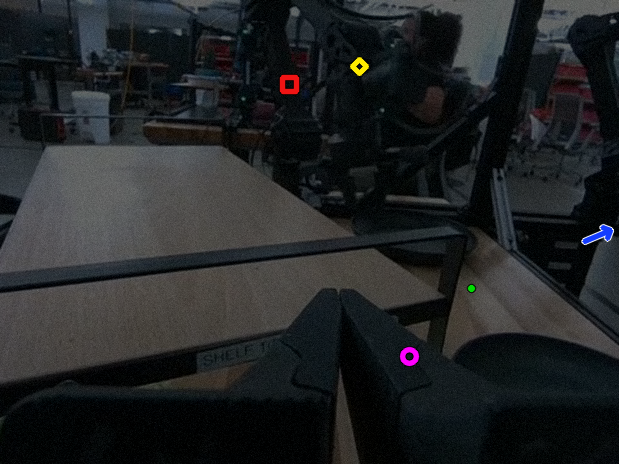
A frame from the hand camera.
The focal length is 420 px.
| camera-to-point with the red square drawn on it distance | 73.3 cm |
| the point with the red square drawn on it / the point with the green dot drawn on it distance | 45.2 cm |
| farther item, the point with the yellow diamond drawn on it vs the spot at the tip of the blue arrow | the spot at the tip of the blue arrow |
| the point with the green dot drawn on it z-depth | 57.5 cm |
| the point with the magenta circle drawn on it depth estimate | 6.8 cm |
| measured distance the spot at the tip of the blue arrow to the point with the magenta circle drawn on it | 100.3 cm |
